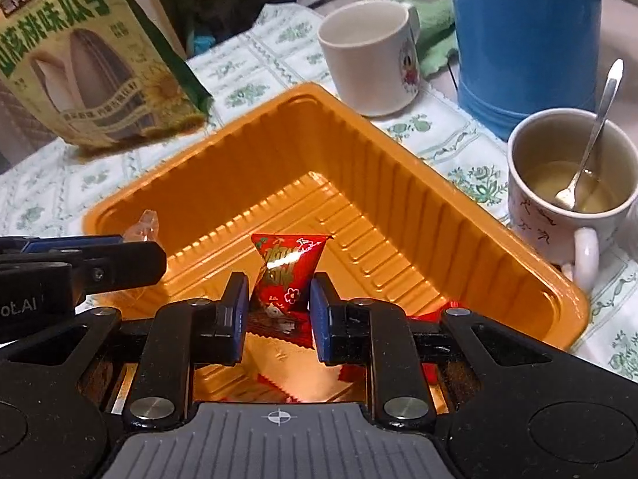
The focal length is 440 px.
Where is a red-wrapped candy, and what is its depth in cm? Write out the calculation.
Location: (285, 271)
Endpoints: (274, 338), (291, 234)
Span in the image = sqrt((291 - 274)^2 + (338 - 234)^2) = 105 px
Real span: about 3.5 cm
Distance from the camera = focal length * real span / span in the image = 440 * 3.5 / 105 = 14.7 cm
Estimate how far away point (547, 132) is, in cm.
23.6
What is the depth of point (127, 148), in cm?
49.2
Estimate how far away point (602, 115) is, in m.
0.210
